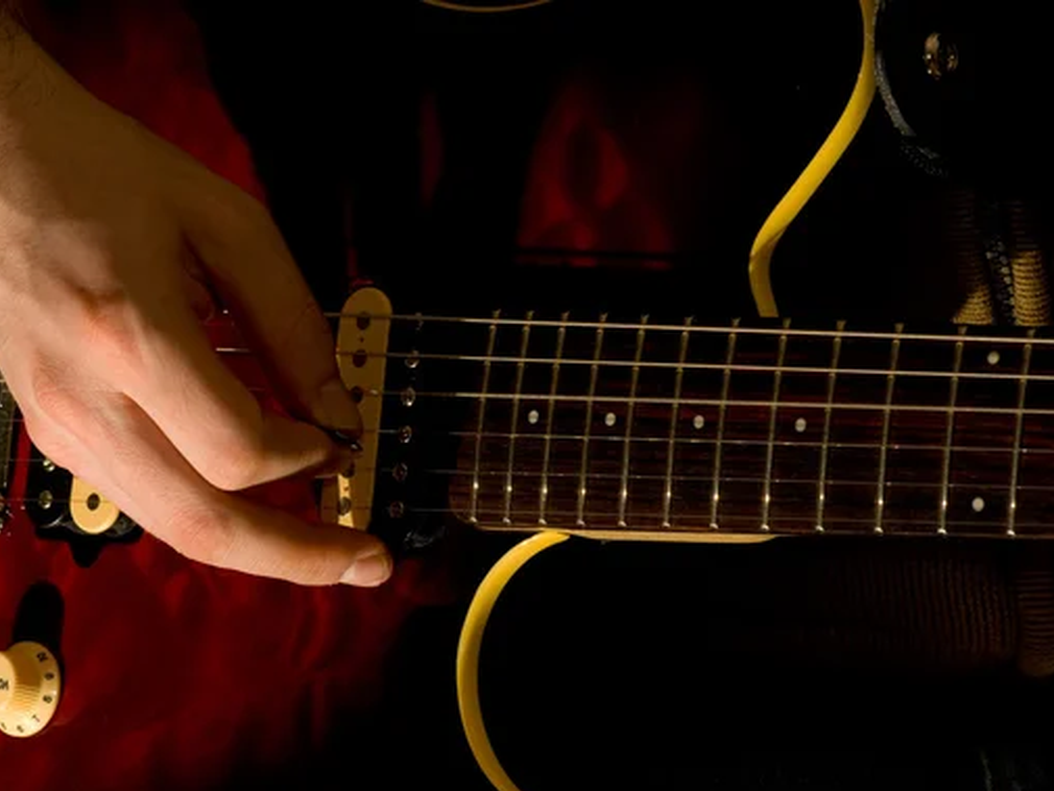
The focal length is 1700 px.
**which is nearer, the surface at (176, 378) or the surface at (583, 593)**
the surface at (176, 378)

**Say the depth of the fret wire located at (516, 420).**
about 44.1 centimetres

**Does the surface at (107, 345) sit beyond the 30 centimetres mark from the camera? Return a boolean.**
true

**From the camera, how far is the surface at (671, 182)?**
about 45.1 centimetres

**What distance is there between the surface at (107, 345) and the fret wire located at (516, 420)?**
about 11.1 centimetres

